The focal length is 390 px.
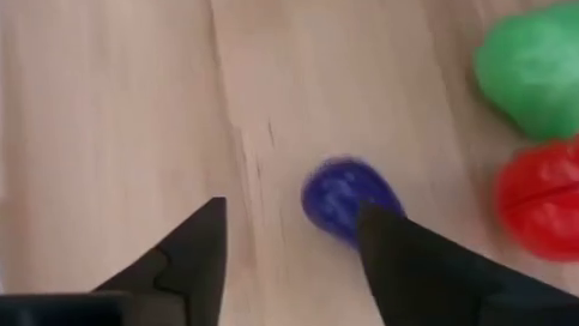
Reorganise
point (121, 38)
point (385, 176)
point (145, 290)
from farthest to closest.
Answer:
1. point (121, 38)
2. point (385, 176)
3. point (145, 290)

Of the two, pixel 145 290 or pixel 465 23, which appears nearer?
pixel 145 290

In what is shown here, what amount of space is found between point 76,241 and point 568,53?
24.7 centimetres

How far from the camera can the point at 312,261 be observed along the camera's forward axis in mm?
197

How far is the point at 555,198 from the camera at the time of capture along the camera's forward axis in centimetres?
15.4

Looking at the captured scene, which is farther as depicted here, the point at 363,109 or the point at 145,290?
the point at 363,109

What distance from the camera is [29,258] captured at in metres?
0.203

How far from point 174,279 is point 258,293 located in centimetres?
14.3

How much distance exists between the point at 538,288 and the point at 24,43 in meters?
0.278

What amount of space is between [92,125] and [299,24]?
0.434ft

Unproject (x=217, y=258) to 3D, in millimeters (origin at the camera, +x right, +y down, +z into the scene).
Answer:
(-16, 20, 83)

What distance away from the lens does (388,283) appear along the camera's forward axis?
3.58 inches

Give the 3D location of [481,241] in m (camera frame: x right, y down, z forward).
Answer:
(0.091, 0.037, 0.195)

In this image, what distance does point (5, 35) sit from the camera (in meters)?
0.228

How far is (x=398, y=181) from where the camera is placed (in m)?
0.202

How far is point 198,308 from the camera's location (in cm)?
6.7

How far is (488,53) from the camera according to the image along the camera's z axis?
17.9 centimetres

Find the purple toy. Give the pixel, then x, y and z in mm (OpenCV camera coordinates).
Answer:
(347, 198), at (24, 15, 171)
